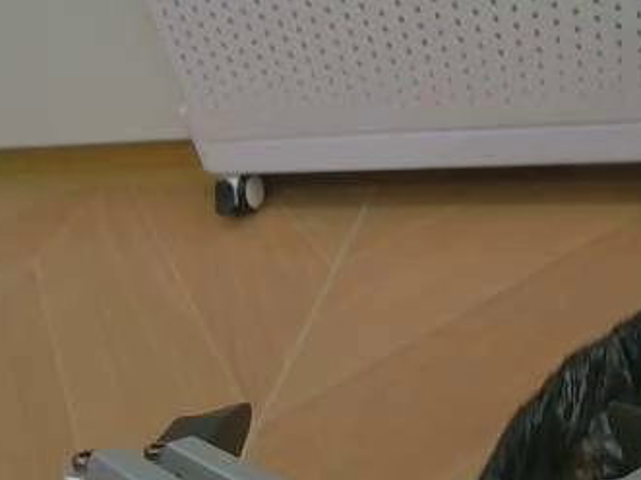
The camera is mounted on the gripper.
[INFO] the spot at (246, 318) z distance from camera: 74.1 cm
[INFO] distance camera to the spot at (39, 477): 65.9 cm
[INFO] range to the spot at (179, 328): 76.0 cm
[INFO] the spot at (558, 264) z-depth: 67.9 cm
[INFO] farther from viewpoint the spot at (47, 72) vs the spot at (208, 339): the spot at (47, 72)
[INFO] lens-to-spot at (132, 343) distance: 76.1 cm
